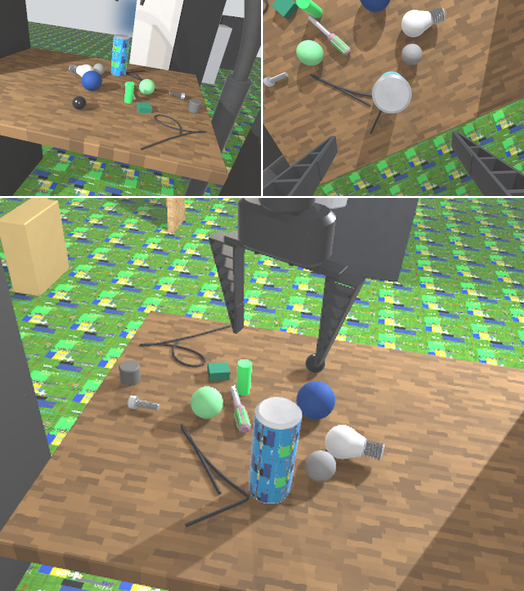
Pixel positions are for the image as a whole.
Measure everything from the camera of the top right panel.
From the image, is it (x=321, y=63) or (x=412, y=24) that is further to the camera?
(x=321, y=63)

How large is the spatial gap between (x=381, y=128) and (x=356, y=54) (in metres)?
0.16

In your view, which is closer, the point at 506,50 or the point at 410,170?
the point at 506,50

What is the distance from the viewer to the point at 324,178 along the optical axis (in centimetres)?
38.9

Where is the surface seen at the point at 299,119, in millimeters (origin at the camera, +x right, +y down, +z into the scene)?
(-203, 45, 362)

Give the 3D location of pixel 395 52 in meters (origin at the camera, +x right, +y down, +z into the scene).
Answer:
(0.005, -0.092, 0.340)

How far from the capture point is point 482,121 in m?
1.08

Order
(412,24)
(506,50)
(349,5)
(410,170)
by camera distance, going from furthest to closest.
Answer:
1. (410,170)
2. (506,50)
3. (349,5)
4. (412,24)

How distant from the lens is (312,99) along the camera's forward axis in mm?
354

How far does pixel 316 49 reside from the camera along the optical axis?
0.30m

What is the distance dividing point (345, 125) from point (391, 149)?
0.11m

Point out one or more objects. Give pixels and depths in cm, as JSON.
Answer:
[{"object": "screwdriver", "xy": [332, 38], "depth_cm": 31.6}, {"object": "cylinder", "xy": [310, 7], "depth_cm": 27.8}, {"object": "can", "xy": [391, 93], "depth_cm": 21.9}, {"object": "bulb", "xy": [421, 21], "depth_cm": 28.9}, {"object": "ball", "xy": [411, 54], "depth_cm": 30.2}, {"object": "bolt", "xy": [272, 80], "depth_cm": 33.2}]

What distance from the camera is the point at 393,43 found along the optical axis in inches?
13.25

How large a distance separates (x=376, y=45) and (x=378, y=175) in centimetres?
102.3

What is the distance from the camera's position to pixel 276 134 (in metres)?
0.37

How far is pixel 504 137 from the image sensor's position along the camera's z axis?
1.10 m

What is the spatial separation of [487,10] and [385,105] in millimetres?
285

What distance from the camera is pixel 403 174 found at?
1.14 metres
